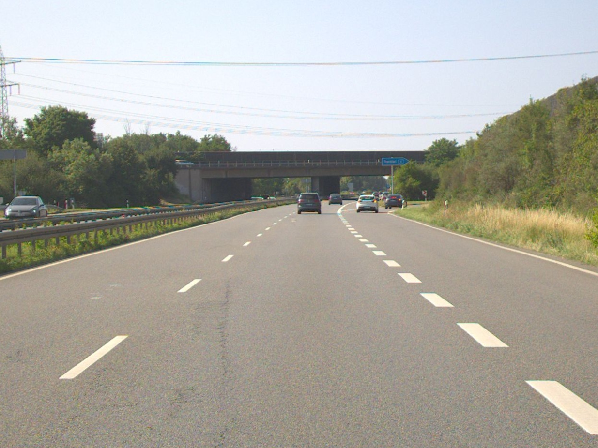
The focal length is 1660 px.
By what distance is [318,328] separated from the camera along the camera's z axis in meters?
19.1

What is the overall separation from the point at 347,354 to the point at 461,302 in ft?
26.3

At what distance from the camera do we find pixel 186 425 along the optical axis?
36.1 feet

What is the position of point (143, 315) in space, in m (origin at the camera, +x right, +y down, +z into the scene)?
(-1.96, 1.15, 20.94)

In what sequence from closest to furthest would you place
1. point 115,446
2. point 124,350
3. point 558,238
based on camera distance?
point 115,446 < point 124,350 < point 558,238

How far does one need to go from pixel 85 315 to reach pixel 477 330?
16.9ft

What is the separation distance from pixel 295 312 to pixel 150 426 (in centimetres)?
1017

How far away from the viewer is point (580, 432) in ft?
34.9

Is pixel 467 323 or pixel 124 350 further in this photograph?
pixel 467 323

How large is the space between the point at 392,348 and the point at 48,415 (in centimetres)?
569

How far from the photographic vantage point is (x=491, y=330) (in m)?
18.7

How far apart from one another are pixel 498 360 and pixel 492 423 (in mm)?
4384

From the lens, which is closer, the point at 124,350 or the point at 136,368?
the point at 136,368

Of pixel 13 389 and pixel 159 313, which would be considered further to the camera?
pixel 159 313

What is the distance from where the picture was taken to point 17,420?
1136 cm

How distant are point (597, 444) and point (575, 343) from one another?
7.25 meters

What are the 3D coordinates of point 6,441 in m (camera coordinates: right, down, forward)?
(-1.80, 1.33, 10.27)

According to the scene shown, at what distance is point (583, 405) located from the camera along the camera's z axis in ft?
39.4

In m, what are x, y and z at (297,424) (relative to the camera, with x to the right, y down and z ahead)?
(-0.01, 1.31, 10.96)

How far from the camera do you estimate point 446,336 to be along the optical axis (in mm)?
17987

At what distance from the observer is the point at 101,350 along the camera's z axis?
1628cm

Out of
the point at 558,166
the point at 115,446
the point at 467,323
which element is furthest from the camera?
the point at 558,166

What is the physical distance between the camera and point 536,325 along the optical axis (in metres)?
19.5
